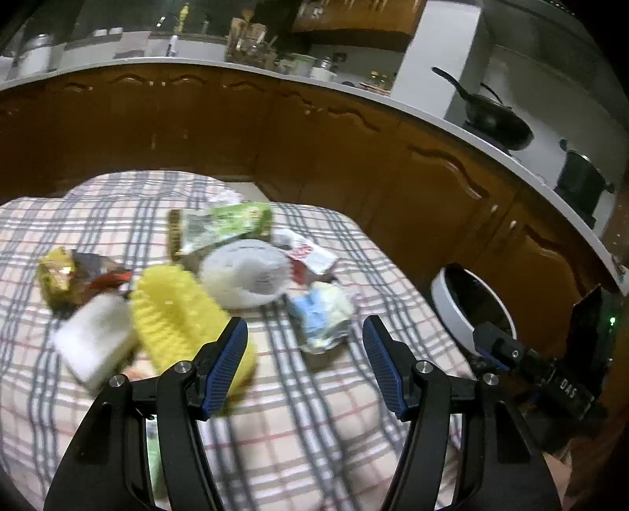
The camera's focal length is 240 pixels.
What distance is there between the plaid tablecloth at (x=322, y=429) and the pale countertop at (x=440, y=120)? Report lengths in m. 0.788 m
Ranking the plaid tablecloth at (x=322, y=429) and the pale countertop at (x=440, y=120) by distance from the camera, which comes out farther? the pale countertop
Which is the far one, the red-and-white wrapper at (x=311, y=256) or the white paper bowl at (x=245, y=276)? the red-and-white wrapper
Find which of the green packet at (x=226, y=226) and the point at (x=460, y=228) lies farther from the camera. the point at (x=460, y=228)
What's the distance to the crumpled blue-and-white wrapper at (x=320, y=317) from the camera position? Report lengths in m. 0.200 m
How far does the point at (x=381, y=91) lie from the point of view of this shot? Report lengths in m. 1.036 m
